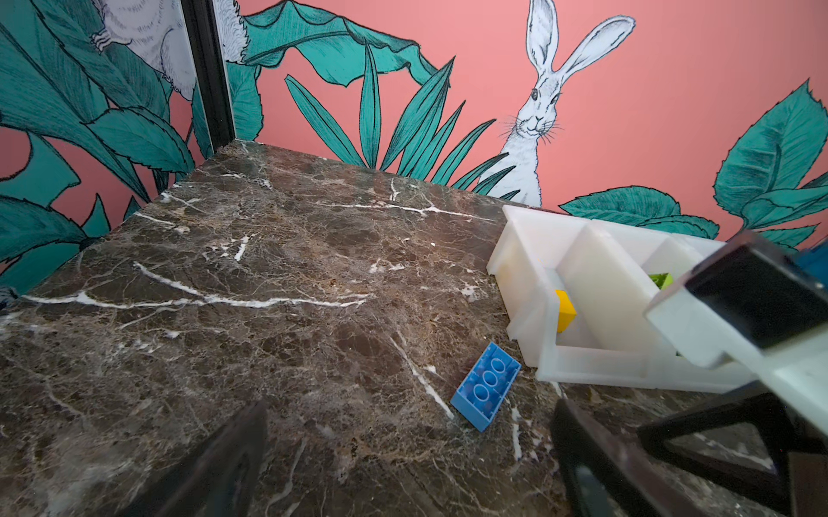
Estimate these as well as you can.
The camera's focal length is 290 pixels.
If the robot shifts sideways to the camera's left, does it go toward or away from the yellow brick seen at (x=567, y=313)? Answer: away from
Suppose the lens faces south horizontally: is the yellow brick seen at (x=567, y=313) more to the east or west of the image centre? Answer: west
